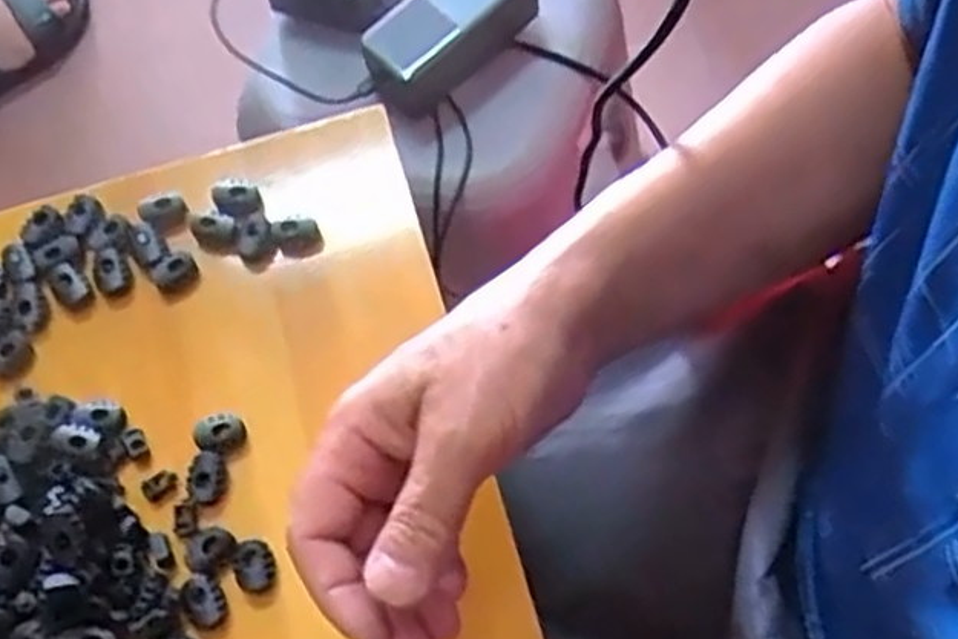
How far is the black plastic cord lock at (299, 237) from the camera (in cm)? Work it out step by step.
Endpoints: (272, 237), (322, 237)
Physical size ≈ 2.4 cm
Apparent size = 322 − 272 = 50 px
Focal length ≈ 1040 px
Distance from the camera = focal length × physical size / apparent size = 1040 × 2.4 / 50 = 49.9 cm
